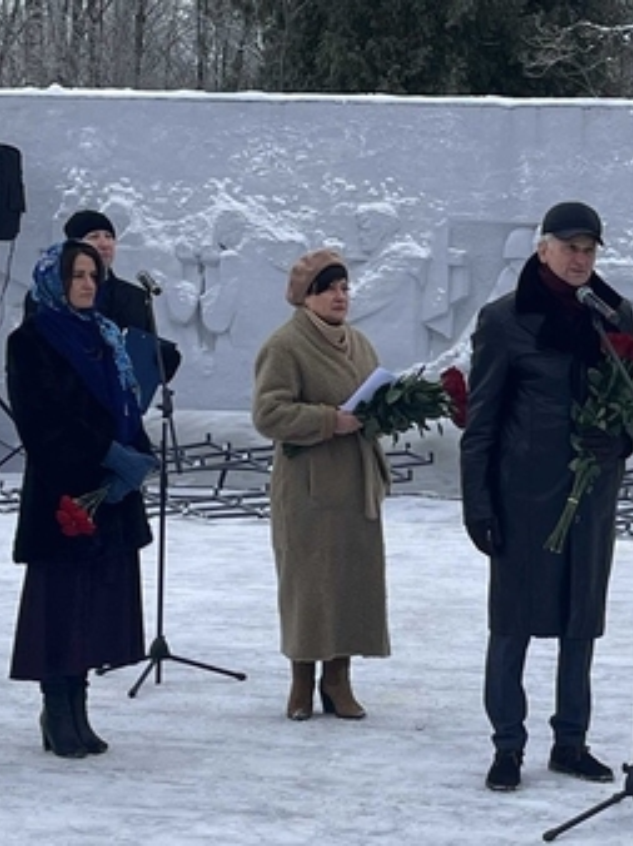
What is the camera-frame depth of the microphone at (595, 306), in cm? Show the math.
Opposite edges: (577, 288), (619, 324)
Real size across the line of sight ≈ 14.4 cm
Size in pixels = √((619 − 577)² + (324 − 288)²) = 55 px
Focal length ≈ 2320 px
Distance from the camera = focal length × real size / size in pixels = 2320 × 14.4 / 55 = 607.4 cm
